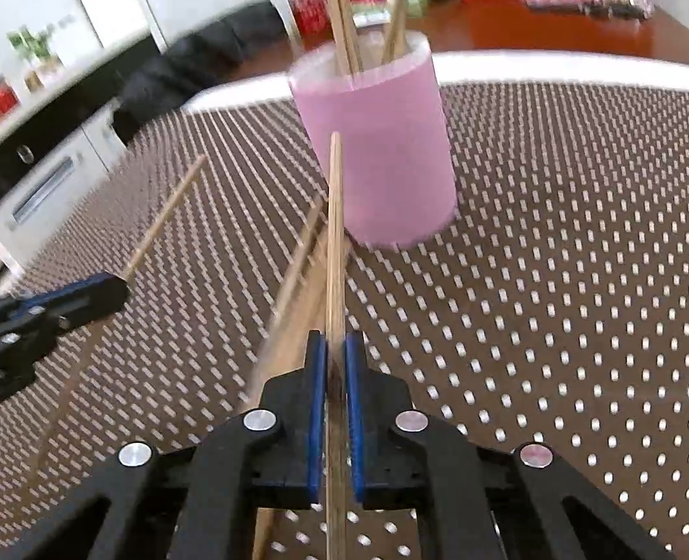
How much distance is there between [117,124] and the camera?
23.78 inches

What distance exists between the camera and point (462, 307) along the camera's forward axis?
20.0 centimetres

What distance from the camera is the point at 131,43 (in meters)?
1.05

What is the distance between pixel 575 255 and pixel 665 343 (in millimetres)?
73

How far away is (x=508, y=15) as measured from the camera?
519mm

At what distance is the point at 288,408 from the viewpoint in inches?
3.36

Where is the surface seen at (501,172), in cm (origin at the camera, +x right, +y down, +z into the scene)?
(10.9, -7.3, 25.6)

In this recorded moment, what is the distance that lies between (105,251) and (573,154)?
41.5cm

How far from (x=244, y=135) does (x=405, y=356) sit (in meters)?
0.33

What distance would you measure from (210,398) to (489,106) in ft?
1.06

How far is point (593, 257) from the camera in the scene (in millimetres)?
194

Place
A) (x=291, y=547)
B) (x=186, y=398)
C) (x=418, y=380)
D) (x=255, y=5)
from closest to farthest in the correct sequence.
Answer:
1. (x=291, y=547)
2. (x=418, y=380)
3. (x=186, y=398)
4. (x=255, y=5)

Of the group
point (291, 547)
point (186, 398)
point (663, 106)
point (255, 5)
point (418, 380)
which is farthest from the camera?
point (255, 5)

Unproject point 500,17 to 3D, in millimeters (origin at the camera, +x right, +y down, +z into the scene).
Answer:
(258, -416, 511)

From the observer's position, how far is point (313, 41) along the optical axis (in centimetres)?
63.5

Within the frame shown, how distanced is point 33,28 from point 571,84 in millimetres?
1654

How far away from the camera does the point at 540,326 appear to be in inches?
7.01

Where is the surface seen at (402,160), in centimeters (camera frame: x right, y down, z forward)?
(3.0, -6.2, 20.1)

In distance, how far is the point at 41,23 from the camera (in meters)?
0.93

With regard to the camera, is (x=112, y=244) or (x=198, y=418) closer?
(x=198, y=418)

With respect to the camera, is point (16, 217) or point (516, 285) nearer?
point (516, 285)

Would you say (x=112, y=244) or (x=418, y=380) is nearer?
(x=418, y=380)

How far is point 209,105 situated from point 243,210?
0.32 meters
